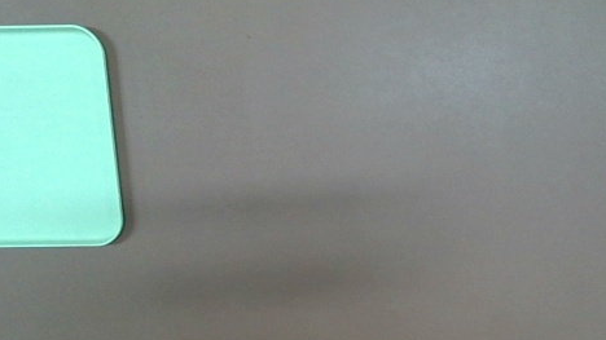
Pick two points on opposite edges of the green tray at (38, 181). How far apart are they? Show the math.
Real size ≈ 27.0 cm
Opposite edges: (39, 26), (39, 246)
Apparent size = 246 - 26 = 220 px
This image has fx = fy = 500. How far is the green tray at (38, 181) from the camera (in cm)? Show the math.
Distance from the camera = focal length · real size / apparent size = 500 · 27.0 / 220 = 61.4 cm
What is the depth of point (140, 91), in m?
0.599
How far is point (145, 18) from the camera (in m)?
0.581
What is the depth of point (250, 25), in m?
0.580
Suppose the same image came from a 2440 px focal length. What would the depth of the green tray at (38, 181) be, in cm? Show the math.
Distance from the camera = focal length · real size / apparent size = 2440 · 27.0 / 220 = 299.5 cm
